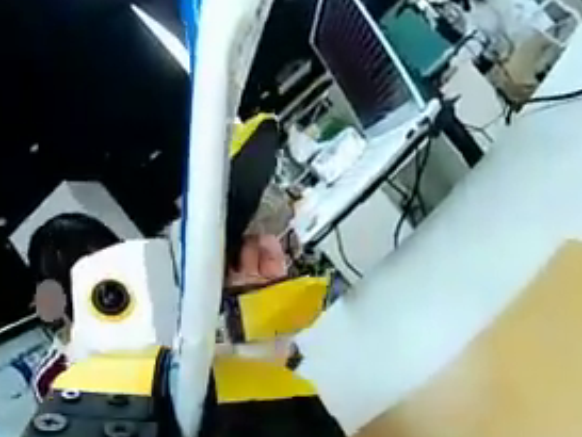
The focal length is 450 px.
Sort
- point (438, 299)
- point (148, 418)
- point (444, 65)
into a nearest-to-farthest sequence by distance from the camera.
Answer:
1. point (148, 418)
2. point (438, 299)
3. point (444, 65)

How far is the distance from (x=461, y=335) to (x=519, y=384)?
13.9 centimetres

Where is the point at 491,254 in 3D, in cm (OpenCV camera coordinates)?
(19.0, 3.8, 39.5)

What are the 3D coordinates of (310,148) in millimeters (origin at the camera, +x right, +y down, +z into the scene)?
(38, -131, 843)

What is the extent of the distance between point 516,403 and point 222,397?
158 mm

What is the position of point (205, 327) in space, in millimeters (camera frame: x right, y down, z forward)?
(-17, 23, 90)

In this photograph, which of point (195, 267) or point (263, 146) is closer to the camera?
point (195, 267)

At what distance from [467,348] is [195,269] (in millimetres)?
219

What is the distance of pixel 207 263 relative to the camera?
89mm

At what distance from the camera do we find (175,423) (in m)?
0.09

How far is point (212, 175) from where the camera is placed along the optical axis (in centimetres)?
8.8

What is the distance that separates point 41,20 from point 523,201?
10.690ft

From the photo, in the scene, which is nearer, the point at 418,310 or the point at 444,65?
the point at 418,310

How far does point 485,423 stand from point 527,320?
0.07 meters

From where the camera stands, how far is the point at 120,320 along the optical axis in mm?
239

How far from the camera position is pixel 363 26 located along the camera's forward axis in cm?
61.4

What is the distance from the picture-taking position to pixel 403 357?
367 mm

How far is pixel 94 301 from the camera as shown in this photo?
0.24 meters

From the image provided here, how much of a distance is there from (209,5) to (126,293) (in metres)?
0.20

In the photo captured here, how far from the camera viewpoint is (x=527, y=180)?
1.489 ft

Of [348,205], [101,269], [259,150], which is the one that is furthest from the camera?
[348,205]

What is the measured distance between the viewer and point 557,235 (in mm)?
318

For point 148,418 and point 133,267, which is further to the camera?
point 133,267
